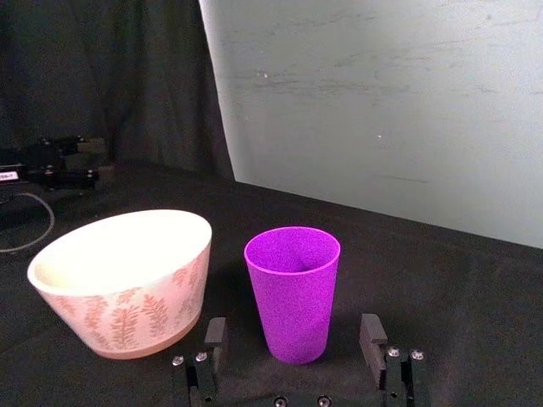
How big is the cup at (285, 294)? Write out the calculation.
Actual size ≈ 9.8 cm
Edge pixels: (276, 358), (295, 226)
Size in pixels = √((295 - 276)² + (358 - 226)²) = 133 px
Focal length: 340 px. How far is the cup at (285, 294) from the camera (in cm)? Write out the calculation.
Distance from the camera = focal length · actual size / size in pixels = 340 · 9.8 / 133 = 25.1 cm
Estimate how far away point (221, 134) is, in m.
0.924
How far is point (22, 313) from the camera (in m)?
0.323
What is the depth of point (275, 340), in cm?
23.6
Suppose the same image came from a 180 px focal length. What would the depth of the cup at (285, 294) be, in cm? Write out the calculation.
Distance from the camera = focal length · actual size / size in pixels = 180 · 9.8 / 133 = 13.3 cm
